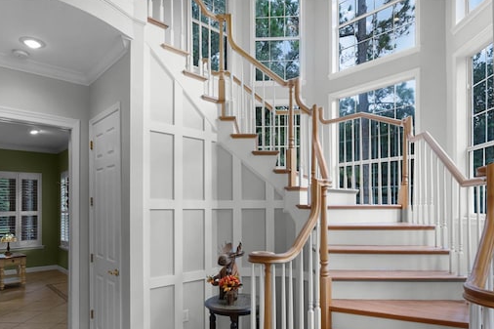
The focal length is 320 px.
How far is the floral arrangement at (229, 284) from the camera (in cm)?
274.4
